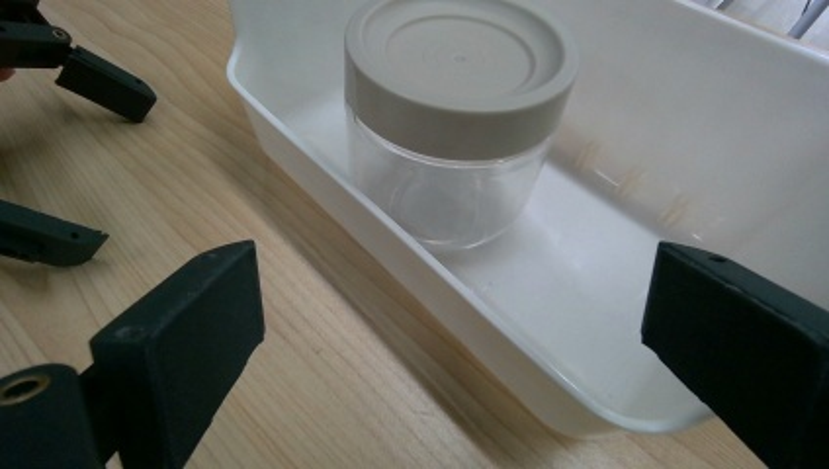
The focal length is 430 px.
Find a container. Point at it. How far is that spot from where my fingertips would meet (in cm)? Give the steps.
Where the fingertips would meet: pixel (447, 259), depth ≈ 11.2 cm
Container: pixel (462, 65), depth ≈ 14.4 cm
Ahead = object depth - fingertip depth = 14.4 - 11.2 = 3.2 cm
Right of the fingertips ≈ 0.8 cm
Down from the fingertips ≈ -6.4 cm
Distance = sqrt(ahead^2 + right^2 + down^2) = sqrt(3.2^2 + 0.8^2 + (-6.4)^2) = 7.2 cm
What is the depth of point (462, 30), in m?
0.156
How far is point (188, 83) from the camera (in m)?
0.267
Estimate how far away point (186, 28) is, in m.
0.304
